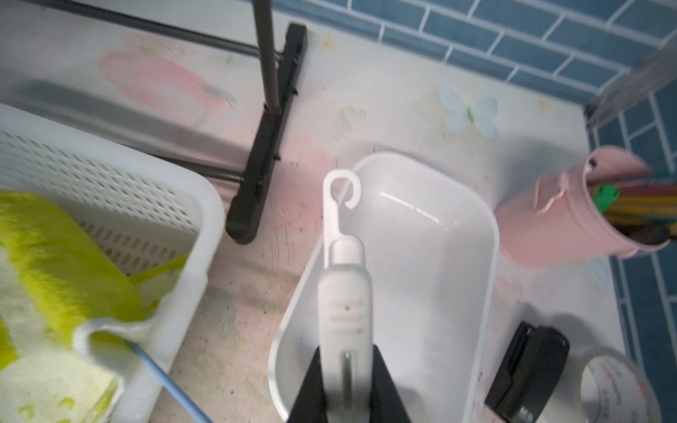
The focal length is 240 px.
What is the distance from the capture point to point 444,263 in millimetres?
281

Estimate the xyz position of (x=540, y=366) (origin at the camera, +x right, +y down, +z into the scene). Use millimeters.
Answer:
(197, 136, 235)

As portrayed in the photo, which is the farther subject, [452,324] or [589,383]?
[589,383]

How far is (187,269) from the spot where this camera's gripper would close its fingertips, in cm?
11.3

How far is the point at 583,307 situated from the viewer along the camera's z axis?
0.30 metres

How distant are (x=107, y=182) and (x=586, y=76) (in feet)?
2.20

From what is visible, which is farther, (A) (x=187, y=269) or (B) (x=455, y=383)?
(B) (x=455, y=383)

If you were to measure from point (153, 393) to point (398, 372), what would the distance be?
0.21 meters

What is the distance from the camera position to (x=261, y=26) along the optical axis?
0.20 meters

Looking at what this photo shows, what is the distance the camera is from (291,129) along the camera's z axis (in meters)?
0.32

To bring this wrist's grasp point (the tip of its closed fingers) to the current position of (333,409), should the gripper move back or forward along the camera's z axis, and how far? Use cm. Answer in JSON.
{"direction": "back", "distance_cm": 3.0}

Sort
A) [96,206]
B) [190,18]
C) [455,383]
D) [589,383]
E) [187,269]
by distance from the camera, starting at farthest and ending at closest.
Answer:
[190,18], [589,383], [96,206], [455,383], [187,269]

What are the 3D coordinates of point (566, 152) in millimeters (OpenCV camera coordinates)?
(368, -102, 390)

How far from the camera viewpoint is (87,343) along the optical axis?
0.346 feet

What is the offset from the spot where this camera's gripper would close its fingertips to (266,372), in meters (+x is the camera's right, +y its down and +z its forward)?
(-0.074, 0.088, 0.135)

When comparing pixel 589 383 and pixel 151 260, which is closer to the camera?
pixel 151 260

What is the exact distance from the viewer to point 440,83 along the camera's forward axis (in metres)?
0.40

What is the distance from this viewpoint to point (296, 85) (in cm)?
35.0

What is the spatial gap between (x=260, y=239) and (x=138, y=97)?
241 millimetres

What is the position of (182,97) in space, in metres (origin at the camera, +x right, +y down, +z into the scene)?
(-0.212, -0.151, 0.313)

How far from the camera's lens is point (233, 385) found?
223mm

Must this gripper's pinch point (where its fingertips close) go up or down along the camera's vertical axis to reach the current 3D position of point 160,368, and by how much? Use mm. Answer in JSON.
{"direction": "down", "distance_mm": 26}

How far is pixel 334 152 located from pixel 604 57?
453 mm

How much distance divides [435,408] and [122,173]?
31.7cm

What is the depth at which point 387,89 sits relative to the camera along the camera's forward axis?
37.5 cm

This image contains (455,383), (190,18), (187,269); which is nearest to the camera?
(187,269)

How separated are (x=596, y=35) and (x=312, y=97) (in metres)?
0.43
